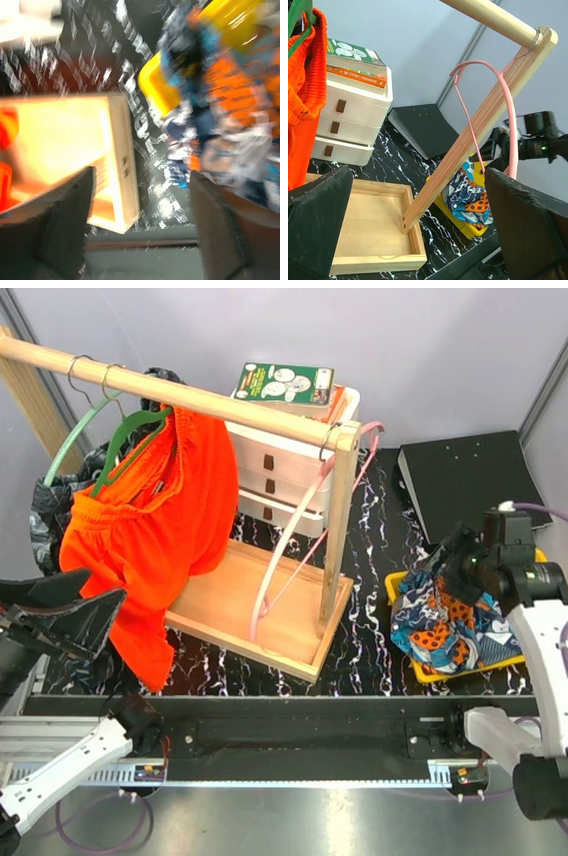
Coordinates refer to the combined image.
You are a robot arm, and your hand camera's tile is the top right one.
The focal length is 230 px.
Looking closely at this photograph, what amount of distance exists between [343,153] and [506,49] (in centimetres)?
79.7

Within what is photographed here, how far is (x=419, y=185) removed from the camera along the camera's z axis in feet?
2.688

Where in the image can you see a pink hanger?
(511, 116)

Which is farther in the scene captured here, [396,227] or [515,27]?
[396,227]

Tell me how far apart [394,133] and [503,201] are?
35.52 inches

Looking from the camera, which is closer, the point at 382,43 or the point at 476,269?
the point at 476,269

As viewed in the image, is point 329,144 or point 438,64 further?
point 438,64

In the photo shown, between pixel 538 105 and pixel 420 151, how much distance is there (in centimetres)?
51.3

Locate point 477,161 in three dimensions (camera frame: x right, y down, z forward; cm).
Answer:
(15.7, 6.9, 72.0)

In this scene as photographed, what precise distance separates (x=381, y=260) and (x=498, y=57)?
92.2 cm

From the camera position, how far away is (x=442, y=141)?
1.072 meters

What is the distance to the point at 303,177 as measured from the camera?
54.9cm

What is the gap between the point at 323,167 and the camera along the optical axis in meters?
0.687

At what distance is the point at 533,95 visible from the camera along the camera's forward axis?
3.049 feet

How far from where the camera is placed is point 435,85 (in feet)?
3.844

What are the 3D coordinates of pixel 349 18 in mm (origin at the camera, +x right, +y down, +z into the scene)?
(-248, -385, 710)

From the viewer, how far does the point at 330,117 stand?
25.26 inches

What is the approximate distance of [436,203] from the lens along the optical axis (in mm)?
778
